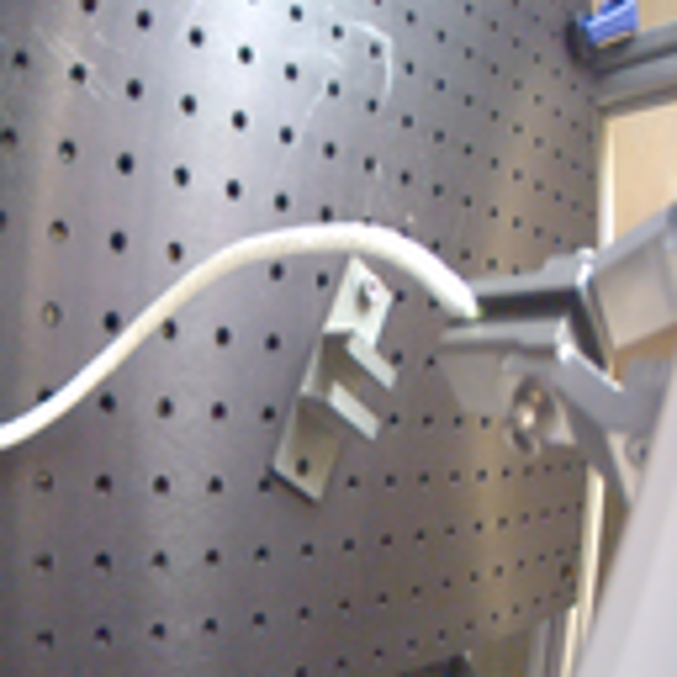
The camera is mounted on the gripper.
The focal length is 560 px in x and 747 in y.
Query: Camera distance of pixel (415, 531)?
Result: 303 millimeters
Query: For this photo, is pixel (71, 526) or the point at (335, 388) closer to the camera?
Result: pixel (71, 526)
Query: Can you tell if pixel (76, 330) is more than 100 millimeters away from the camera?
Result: yep
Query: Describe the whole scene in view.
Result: A metal panel covered in a grid of small holes fills most of the view, with a channel-shaped metal bracket fastened to it. A white cable arcs across the panel, and its end is held in a grey gripper on the right. A blue item and a metal frame are partly visible in the top right corner.
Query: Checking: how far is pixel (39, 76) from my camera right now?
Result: 190 millimeters
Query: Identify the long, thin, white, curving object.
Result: It is a white cable or cord.
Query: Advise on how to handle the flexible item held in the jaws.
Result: Keep a firm but gentle grip near its end and move it slowly so that it doesn't kink or slip.
